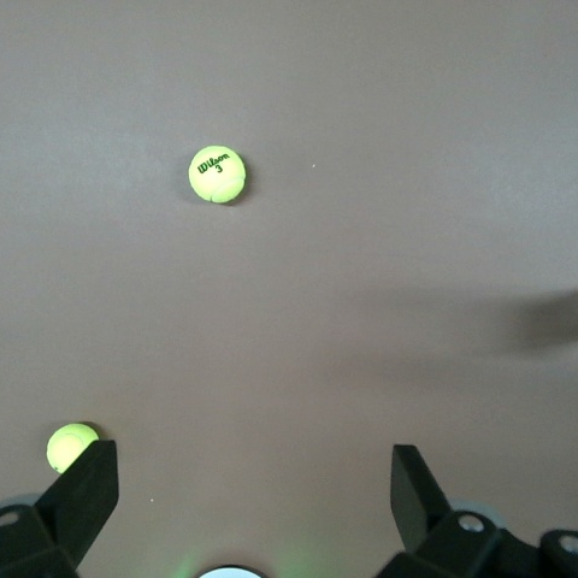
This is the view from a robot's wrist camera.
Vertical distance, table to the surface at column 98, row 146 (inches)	0.0
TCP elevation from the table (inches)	18.7
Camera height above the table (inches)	24.7
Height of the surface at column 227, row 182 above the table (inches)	2.1
